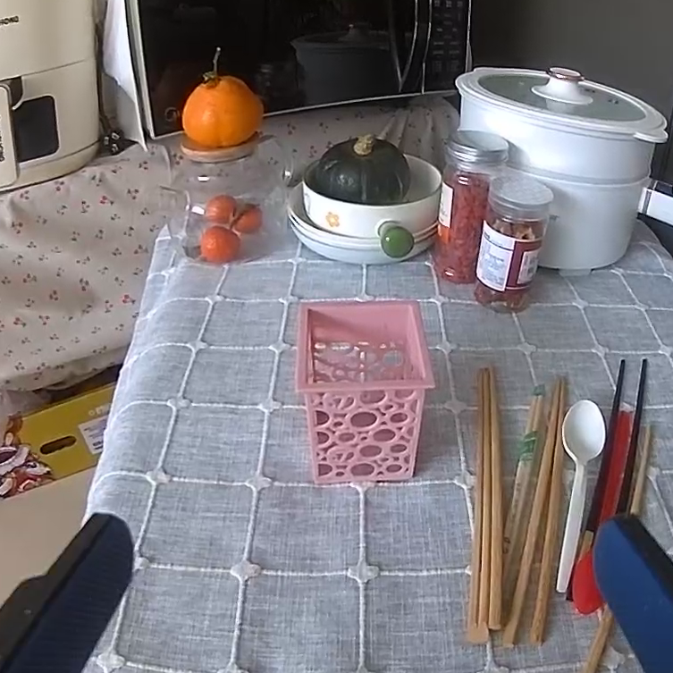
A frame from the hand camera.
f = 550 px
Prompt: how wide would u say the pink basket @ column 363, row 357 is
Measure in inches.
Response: Roughly 2.7 inches

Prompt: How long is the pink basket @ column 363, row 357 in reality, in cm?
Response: Roughly 11.5 centimeters

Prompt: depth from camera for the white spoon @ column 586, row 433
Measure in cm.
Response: Roughly 38.6 centimeters

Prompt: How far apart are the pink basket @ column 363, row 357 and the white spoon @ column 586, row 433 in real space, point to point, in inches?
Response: Roughly 7.0 inches

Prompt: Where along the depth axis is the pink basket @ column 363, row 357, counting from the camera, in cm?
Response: Roughly 37.2 centimeters

